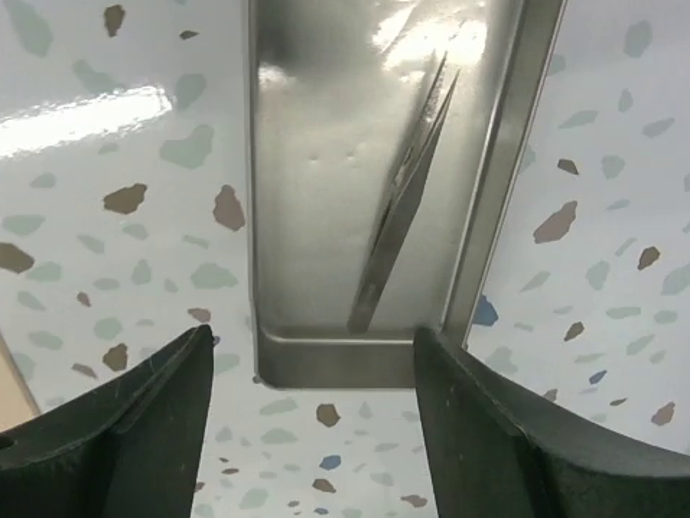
What is the distance between the camera and pixel [326, 436], in centimeters? Just the number.
Answer:
31.8
What is the distance between the camera and pixel [315, 360], in centimeters? Just the number.
Answer:
26.1
What is the distance between the camera and pixel [396, 486], in centimeters? Just the number.
Answer:
35.5
What is the distance between the camera and pixel [563, 453], in centimeters? Just the number.
Answer:
6.7
What is the distance between the camera and pixel [100, 293], in centimeters? Just the number.
Answer:
24.4
What is the distance between the camera and pixel [475, 505], in centimeters? Just the number.
Answer:
9.1
